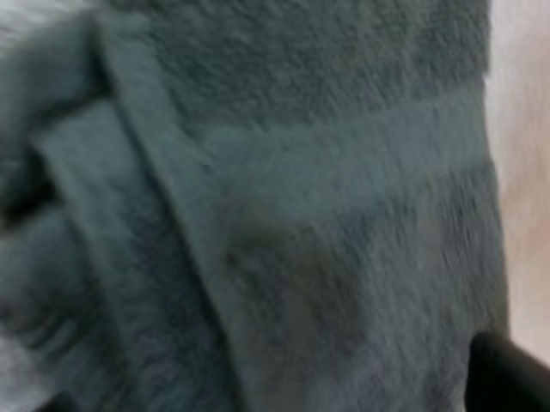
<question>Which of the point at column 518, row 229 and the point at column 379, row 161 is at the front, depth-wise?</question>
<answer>the point at column 379, row 161</answer>
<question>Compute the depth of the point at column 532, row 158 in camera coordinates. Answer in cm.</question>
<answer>about 26.3 centimeters</answer>
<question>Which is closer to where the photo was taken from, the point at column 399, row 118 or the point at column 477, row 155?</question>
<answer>the point at column 399, row 118</answer>
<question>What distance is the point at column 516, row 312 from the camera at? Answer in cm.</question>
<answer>about 29.6 centimeters</answer>
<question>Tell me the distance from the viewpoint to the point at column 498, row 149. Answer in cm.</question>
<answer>about 22.6 centimeters</answer>
